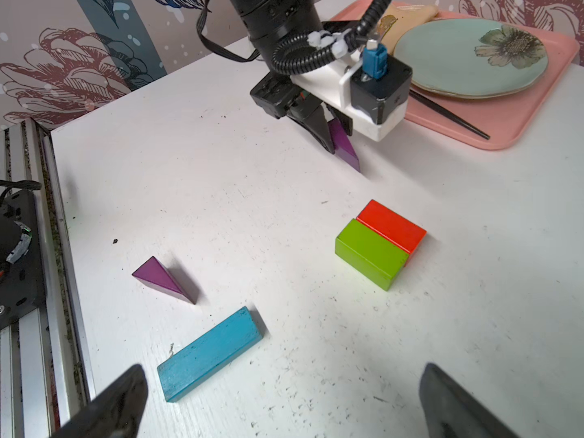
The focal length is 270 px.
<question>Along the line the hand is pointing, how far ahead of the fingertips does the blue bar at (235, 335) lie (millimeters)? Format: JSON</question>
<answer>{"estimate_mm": 113}</answer>
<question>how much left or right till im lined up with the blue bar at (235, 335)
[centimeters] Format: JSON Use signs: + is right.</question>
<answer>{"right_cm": -4.4}</answer>
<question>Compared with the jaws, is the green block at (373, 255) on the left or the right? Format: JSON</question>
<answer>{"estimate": "right"}</answer>
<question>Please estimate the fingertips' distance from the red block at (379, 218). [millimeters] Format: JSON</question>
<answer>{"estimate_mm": 204}</answer>
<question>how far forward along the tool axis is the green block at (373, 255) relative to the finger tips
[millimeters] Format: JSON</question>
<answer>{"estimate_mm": 148}</answer>
